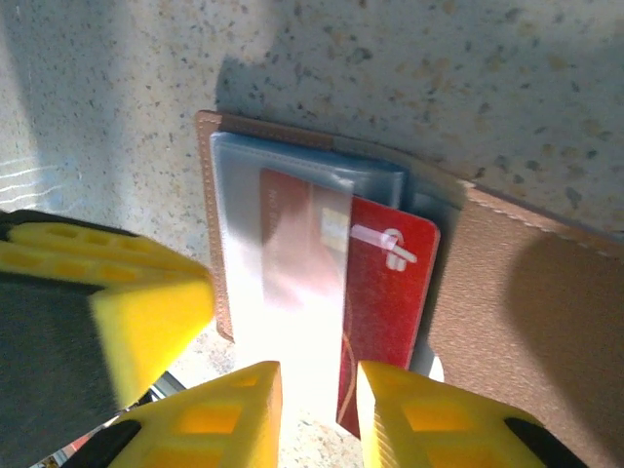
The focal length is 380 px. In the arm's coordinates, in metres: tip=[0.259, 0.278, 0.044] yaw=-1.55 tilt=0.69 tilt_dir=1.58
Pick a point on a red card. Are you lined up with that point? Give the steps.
Red card: at (385, 292)
Spot straight below the gripper: (369, 332)
Gap right in the image ≈ 0.004 m
Gap up in the image ≈ 0.015 m
Image right, in the arm's axes = (cos(yaw), sin(yaw)) = (cos(-1.55), sin(-1.55)) = (0.021, -1.000)
Image up, in the arm's axes = (-sin(yaw), cos(yaw)) = (1.000, 0.021)
Move = gap right × image right + gap up × image up = 0.004 × (0.021, -1.000) + 0.015 × (1.000, 0.021) = (0.015, -0.004) m
Target = tip + move = (0.259, 0.278) + (0.015, -0.004) = (0.274, 0.274) m
Length of the move = √(0.015² + (-0.004)²) = 0.016 m
Lined up (within 0.02 m)? 0.016 < 0.02, so yes
